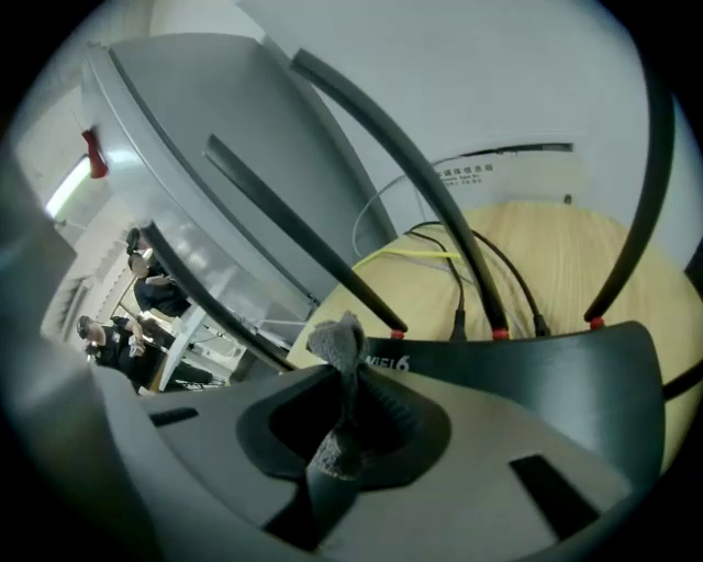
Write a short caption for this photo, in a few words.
Gripper beside a black Wi-Fi 6 router
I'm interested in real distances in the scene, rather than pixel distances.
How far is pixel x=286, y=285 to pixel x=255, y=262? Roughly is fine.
7cm.
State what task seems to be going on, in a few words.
Apparently reaching toward a Wi-Fi router
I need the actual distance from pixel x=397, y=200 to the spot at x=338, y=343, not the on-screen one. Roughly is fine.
37cm.
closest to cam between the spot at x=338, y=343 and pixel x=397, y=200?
The spot at x=338, y=343.
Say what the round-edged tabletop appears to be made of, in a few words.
Light wood or wood-look laminate
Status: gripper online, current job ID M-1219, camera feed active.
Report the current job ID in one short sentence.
The current job ID is M-1219.
